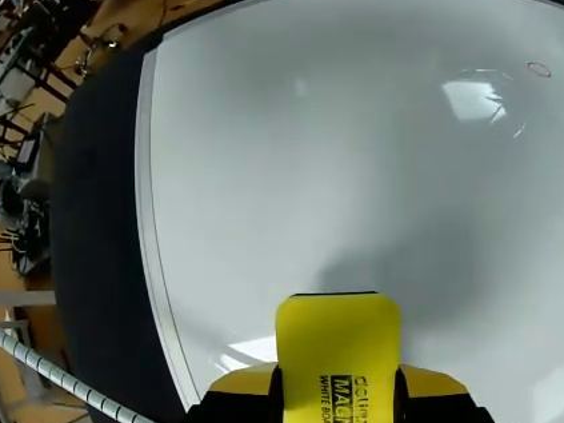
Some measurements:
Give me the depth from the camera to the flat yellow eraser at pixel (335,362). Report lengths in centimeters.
~8.6 centimeters.
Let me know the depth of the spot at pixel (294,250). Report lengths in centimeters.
~17.0 centimeters.
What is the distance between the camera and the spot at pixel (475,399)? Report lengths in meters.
~0.121 meters.
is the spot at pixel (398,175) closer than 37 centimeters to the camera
Yep.
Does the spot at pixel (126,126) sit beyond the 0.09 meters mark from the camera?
Yep.
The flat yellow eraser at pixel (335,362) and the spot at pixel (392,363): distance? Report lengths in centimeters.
~2.1 centimeters.
